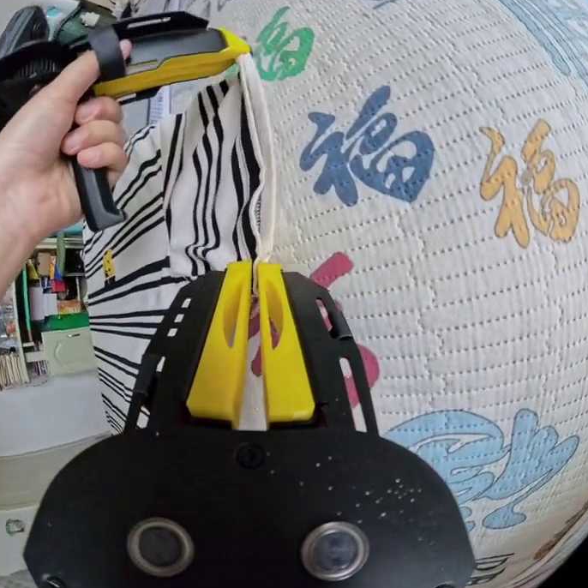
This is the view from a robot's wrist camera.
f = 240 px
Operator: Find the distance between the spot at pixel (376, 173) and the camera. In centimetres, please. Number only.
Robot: 12.5
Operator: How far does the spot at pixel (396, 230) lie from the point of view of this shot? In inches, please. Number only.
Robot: 4.9
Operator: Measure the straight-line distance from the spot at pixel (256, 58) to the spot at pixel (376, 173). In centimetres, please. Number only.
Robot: 16.6
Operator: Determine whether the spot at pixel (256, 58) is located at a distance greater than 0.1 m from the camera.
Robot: yes
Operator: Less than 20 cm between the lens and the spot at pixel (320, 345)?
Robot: yes
